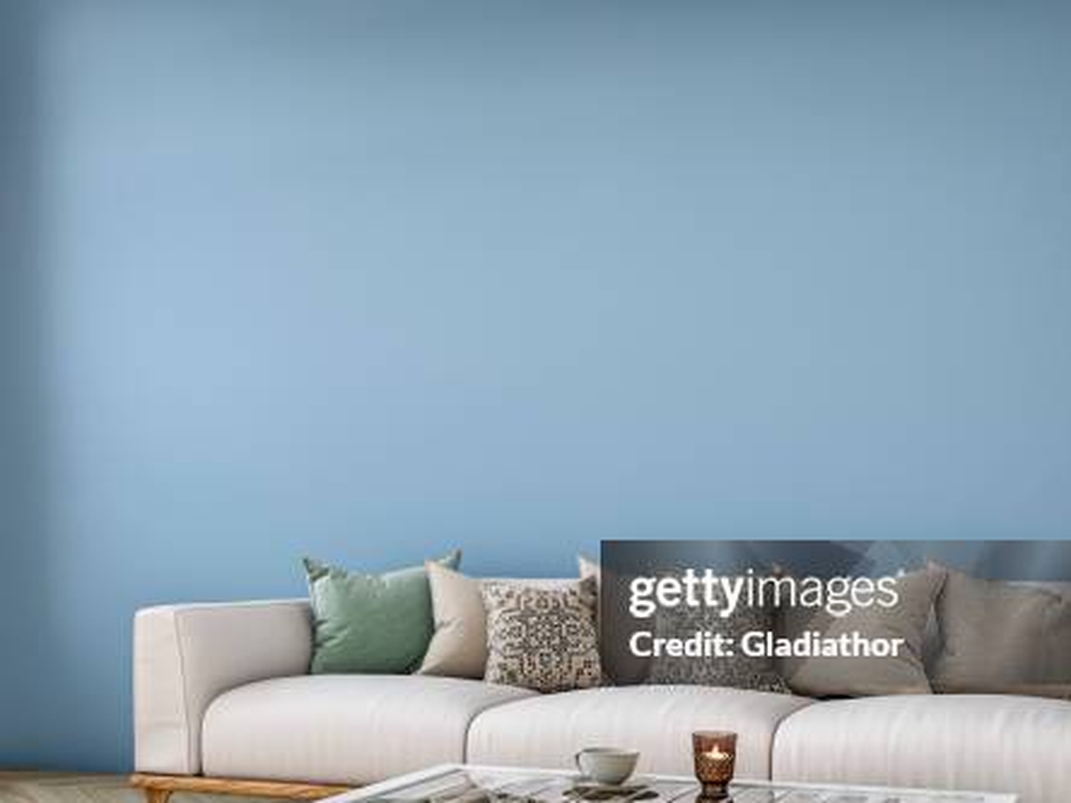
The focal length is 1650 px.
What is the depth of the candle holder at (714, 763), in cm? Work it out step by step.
Edge pixels: (714, 730), (714, 797)
Actual size ≈ 13.4 cm
Size in the image = 797 − 730 = 67 px
Distance = focal length × actual size / size in the image = 1650 × 13.4 / 67 = 330.0 cm
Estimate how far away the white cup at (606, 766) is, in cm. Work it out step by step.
Edge pixels: (574, 760), (637, 762)
Actual size ≈ 13.1 cm
Size in the image = √((637 − 574)² + (762 − 760)²) = 63 px
Distance = focal length × actual size / size in the image = 1650 × 13.1 / 63 = 343.1 cm
